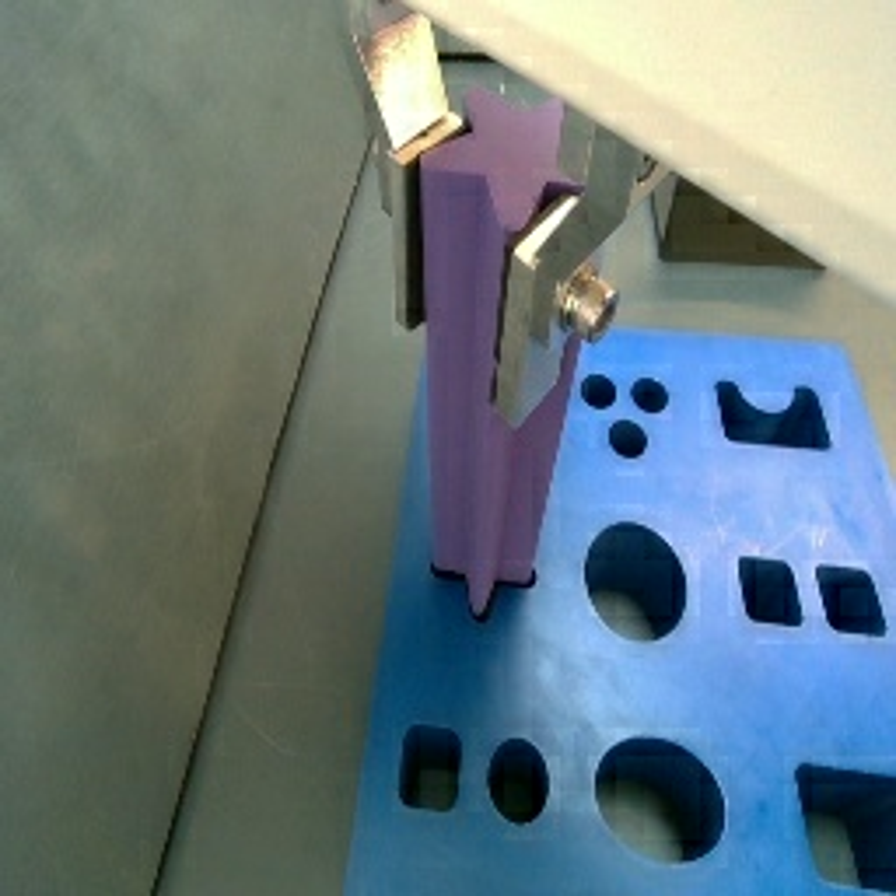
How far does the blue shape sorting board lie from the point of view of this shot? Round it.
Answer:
Close to 22 centimetres.
